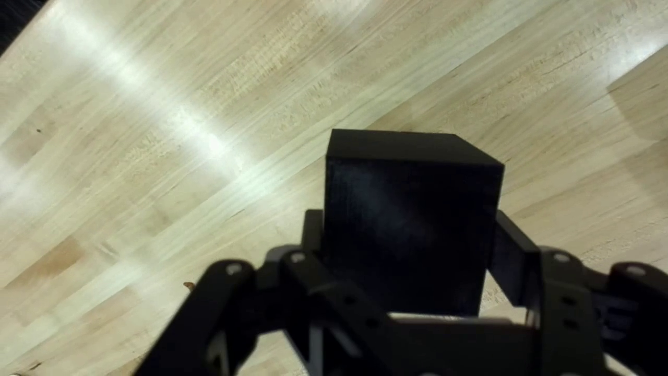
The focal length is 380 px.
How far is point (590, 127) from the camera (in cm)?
29.0
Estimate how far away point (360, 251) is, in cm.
14.9
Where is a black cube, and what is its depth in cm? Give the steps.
Position in the image: (410, 225)
Edges: (324, 216), (493, 227)
Span in the image = sqrt((493 - 324)^2 + (227 - 216)^2) = 169 px
Real span ≈ 6.4 cm
Distance = focal length * real span / span in the image = 380 * 6.4 / 169 = 14.4 cm
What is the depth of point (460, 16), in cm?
27.6
